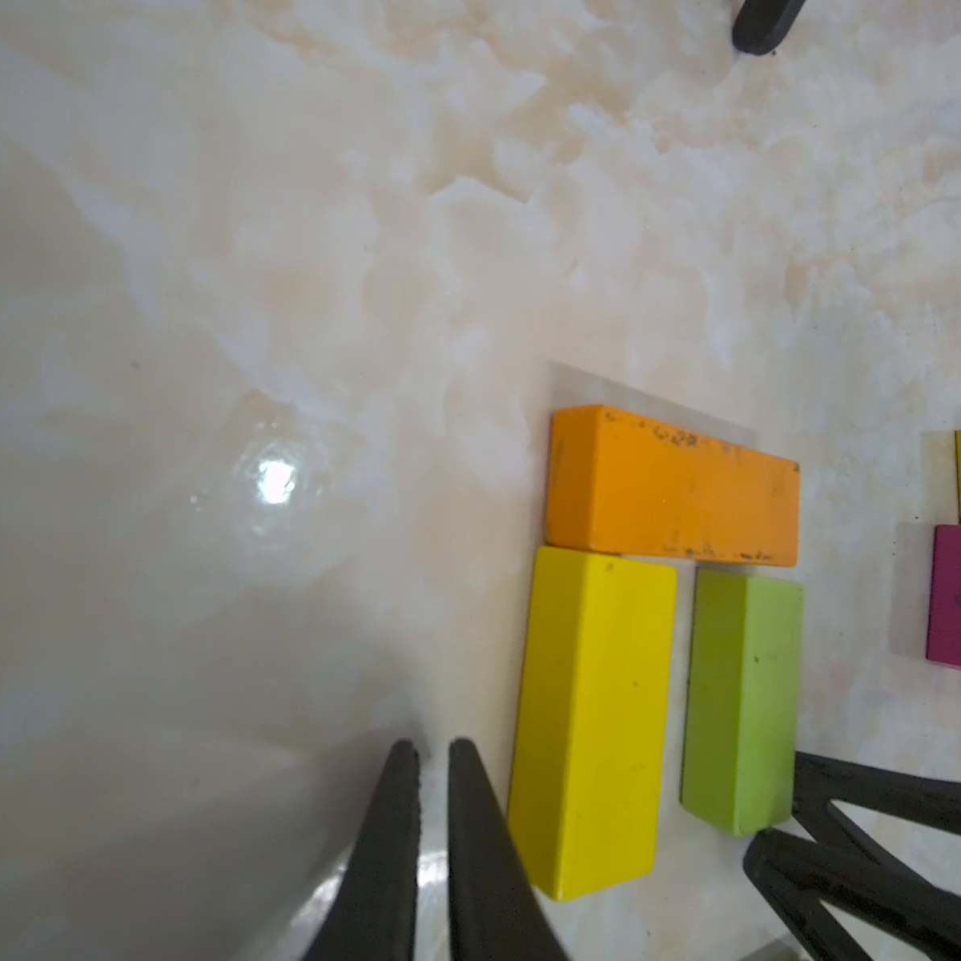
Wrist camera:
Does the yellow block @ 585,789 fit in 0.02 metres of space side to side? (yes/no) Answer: No
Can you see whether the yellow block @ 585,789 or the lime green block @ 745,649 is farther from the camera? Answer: Comparing how far the yellow block @ 585,789 and the lime green block @ 745,649 are from the camera, the farther is the lime green block.
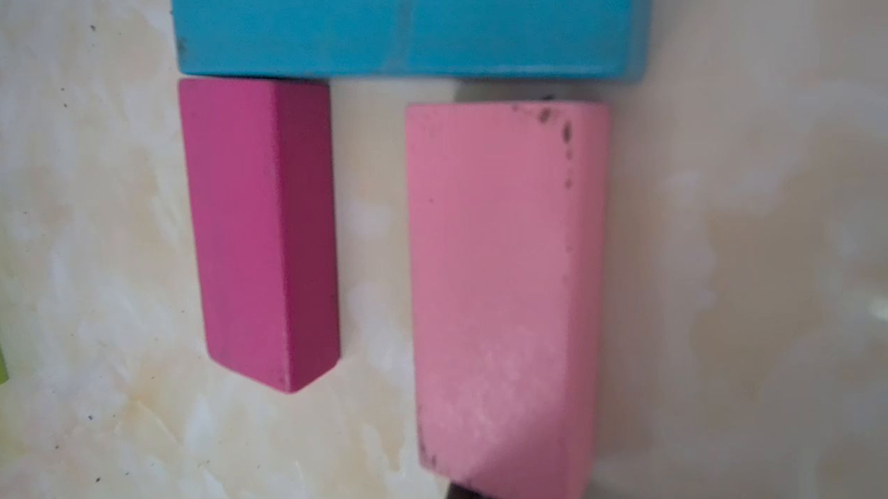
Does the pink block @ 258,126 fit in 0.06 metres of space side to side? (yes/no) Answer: Yes
